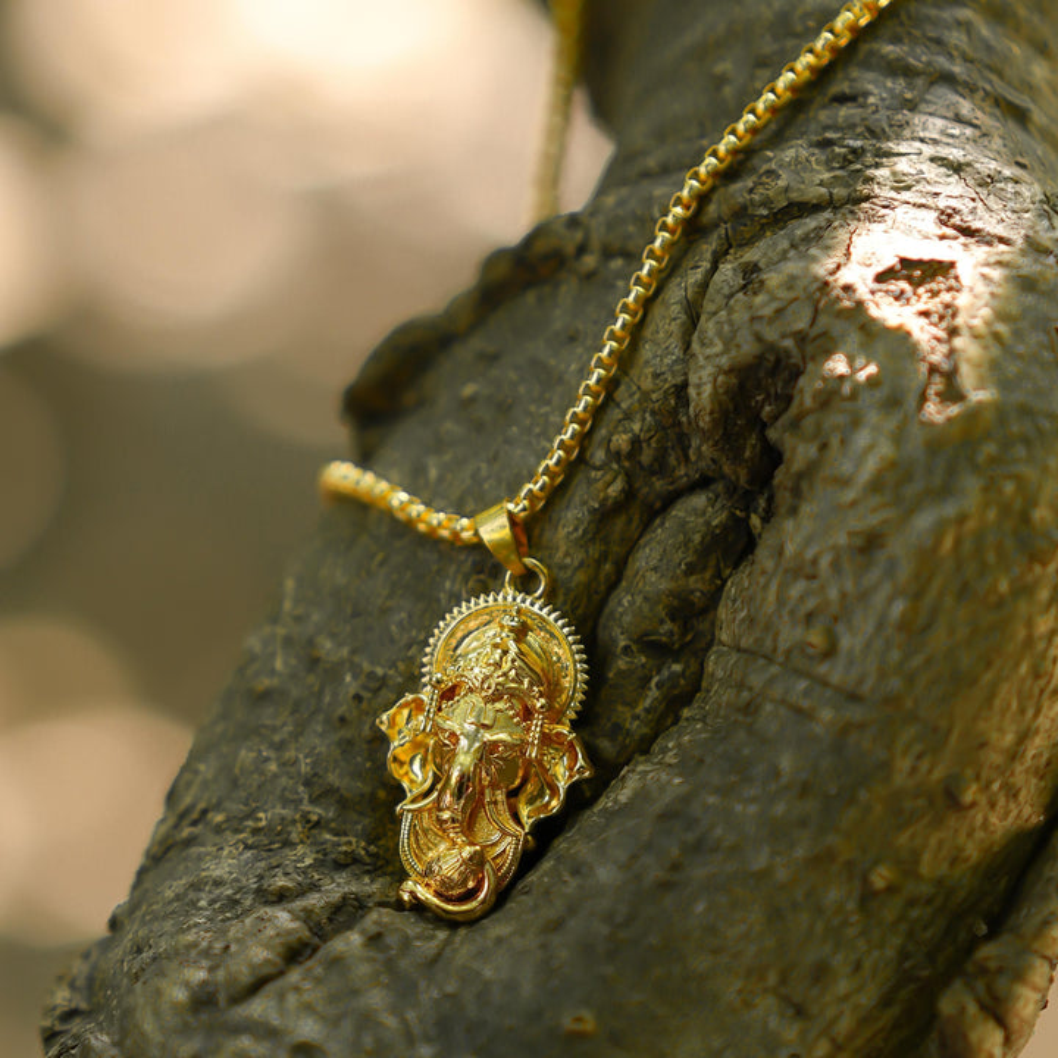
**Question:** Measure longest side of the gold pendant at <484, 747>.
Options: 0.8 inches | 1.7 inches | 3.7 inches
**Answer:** 1.7 inches

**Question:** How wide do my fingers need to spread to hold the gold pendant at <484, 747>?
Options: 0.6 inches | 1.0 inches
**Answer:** 1.0 inches

